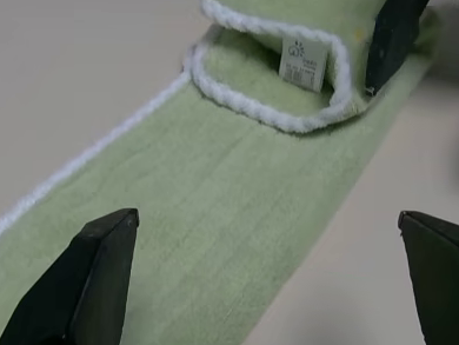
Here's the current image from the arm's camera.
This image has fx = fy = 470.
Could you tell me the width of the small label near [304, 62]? About 1.0 inches, judging by the image.
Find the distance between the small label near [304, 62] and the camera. Depth: 9.9 inches.
